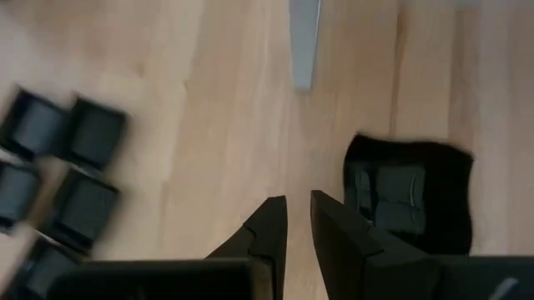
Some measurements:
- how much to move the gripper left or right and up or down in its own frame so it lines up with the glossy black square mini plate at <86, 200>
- 17.3 centimeters to the left and 6.6 centimeters down.
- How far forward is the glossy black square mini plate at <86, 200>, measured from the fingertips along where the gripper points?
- Roughly 11.3 centimeters.
